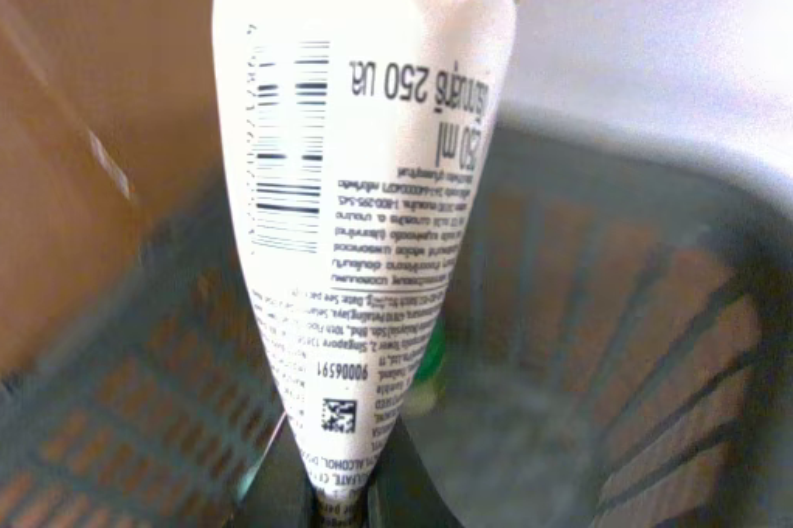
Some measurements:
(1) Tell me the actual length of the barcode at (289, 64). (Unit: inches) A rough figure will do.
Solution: 1 inch
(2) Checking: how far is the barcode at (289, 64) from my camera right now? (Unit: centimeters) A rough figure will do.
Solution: 7 centimeters
